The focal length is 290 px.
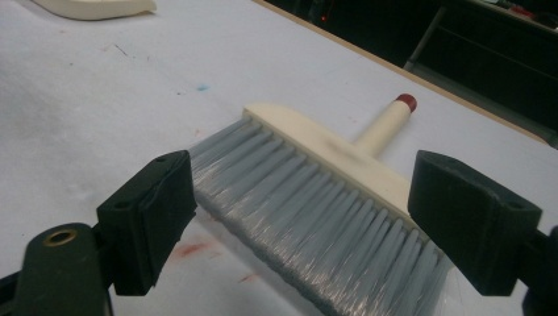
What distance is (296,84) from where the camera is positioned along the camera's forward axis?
29.4cm

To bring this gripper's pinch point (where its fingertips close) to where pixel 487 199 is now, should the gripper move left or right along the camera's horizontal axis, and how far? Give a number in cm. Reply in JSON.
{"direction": "right", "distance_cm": 4.1}

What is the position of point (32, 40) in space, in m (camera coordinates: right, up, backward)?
(-0.201, 0.096, -0.232)

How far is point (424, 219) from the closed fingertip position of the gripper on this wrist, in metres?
0.045

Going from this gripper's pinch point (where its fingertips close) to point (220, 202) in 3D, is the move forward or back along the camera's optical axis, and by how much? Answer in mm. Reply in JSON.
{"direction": "forward", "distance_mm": 34}

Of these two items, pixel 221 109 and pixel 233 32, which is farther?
pixel 233 32

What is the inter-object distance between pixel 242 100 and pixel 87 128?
0.381 ft

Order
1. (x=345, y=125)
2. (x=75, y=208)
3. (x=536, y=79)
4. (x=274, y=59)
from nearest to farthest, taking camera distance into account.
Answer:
(x=75, y=208)
(x=345, y=125)
(x=274, y=59)
(x=536, y=79)

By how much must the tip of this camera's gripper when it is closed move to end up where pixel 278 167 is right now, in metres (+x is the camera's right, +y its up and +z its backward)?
(-0.009, 0.000, -0.061)

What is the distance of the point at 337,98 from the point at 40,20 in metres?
0.287

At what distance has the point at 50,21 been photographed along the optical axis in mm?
260

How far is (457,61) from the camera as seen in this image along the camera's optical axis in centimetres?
139.4

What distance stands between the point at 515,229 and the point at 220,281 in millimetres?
112

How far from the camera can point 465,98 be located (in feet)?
4.736

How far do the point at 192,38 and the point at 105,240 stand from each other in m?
0.296

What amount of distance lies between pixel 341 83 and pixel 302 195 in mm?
204

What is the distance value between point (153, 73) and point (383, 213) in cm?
21.1

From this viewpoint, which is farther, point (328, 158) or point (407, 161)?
point (407, 161)

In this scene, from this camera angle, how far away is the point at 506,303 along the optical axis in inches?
6.50

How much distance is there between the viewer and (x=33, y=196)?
0.448 ft

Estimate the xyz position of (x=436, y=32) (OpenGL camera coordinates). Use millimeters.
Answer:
(771, 614, -1388)

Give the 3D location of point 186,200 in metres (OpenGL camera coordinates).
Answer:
(-0.029, -0.014, -0.091)

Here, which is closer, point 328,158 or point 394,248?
point 394,248

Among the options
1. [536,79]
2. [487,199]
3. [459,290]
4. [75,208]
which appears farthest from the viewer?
[536,79]

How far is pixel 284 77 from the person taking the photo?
301mm

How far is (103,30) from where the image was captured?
0.897ft

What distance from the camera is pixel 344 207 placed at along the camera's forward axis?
0.159m
